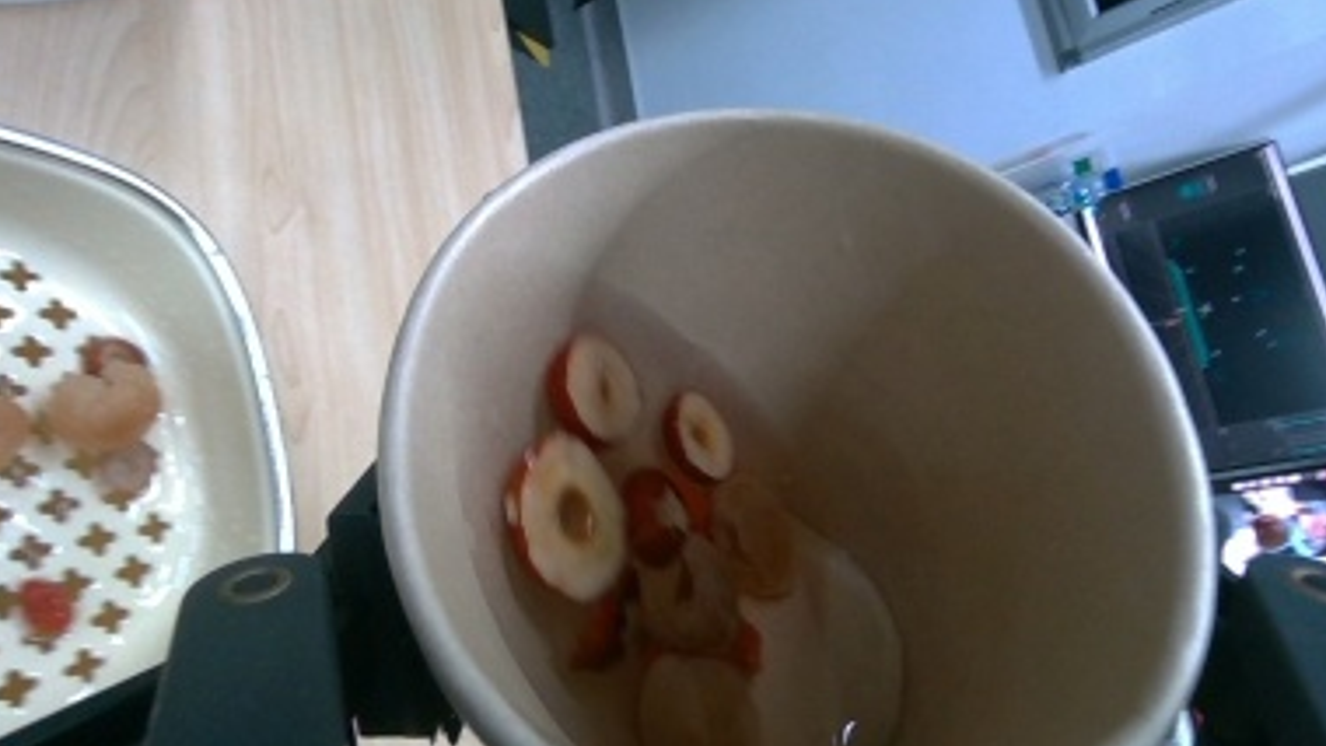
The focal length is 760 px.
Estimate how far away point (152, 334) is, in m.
0.196
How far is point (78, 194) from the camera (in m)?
0.175
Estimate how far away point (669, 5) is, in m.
1.707
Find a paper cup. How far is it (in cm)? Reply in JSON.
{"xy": [981, 397], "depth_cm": 9.5}
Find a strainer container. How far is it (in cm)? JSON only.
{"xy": [141, 313], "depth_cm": 19.5}
